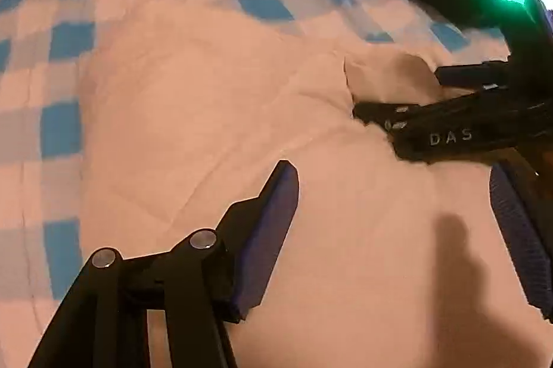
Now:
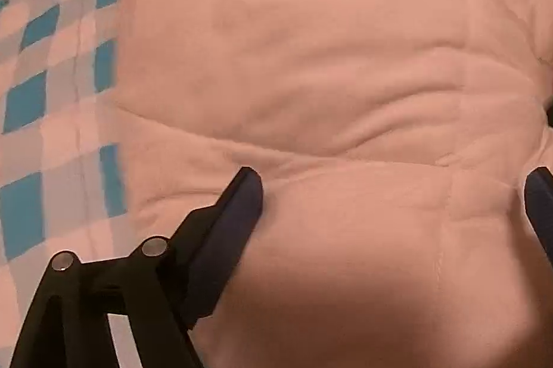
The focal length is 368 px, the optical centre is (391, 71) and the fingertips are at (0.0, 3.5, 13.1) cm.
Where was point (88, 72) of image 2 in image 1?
[34, 134]
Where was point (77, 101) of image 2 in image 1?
[22, 166]
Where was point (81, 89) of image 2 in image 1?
[26, 153]
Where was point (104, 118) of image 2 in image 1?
[47, 189]
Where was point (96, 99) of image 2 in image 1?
[41, 167]
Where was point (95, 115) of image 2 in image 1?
[38, 183]
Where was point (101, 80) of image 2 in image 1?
[48, 148]
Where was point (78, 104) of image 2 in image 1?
[23, 170]
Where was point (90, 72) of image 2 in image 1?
[36, 134]
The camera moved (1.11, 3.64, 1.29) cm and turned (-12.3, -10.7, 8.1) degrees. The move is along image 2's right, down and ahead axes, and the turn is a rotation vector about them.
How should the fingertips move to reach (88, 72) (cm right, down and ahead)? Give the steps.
Match in image 1: (34, 134)
Lens distortion: too large to triangulate
Estimated depth ≈ 21.0 cm
Right of the camera ≈ -23.2 cm
Down from the camera ≈ 0.1 cm
Offset = (right, down, depth) − fingertips = (-23.2, 0.1, 21.0) − (0.0, 3.5, 13.1) = (-23.2, -3.4, 7.9) cm
Would closing now pinch that exact spot? no
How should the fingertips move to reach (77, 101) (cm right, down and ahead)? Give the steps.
Match in image 1: (22, 166)
Lens distortion: too large to triangulate
Estimated depth ≈ 19.5 cm
Right of the camera ≈ -23.0 cm
Down from the camera ≈ 2.2 cm
Offset = (right, down, depth) − fingertips = (-23.0, 2.2, 19.5) − (0.0, 3.5, 13.1) = (-23.0, -1.3, 6.4) cm
Would closing now pinch that exact spot? no
